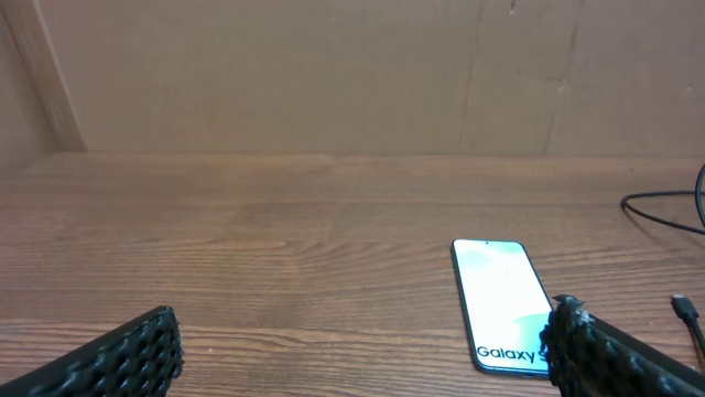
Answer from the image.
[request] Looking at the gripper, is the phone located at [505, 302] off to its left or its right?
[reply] Right
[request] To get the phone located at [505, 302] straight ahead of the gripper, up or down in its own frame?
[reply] Down
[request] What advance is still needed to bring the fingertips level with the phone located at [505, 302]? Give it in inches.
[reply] Approx. 6.7 inches
